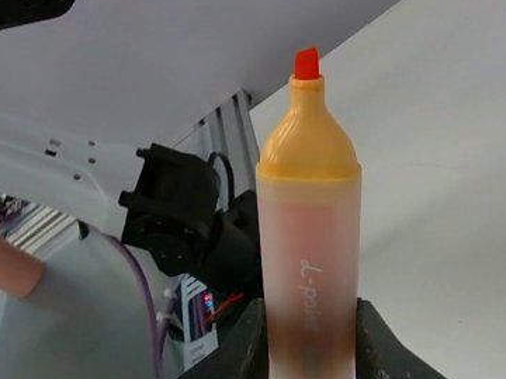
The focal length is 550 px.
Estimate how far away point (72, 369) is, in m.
0.630
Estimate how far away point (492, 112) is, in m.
0.477
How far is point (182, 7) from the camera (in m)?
0.656
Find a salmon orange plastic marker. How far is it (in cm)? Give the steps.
Pixel: (309, 171)
Edge pixels: (262, 238), (359, 238)
Size in the image = 359 - 262 = 97 px
Actual size ~ 2.2 cm
Distance from the camera = focal length * actual size / size in the image = 550 * 2.2 / 97 = 12.5 cm
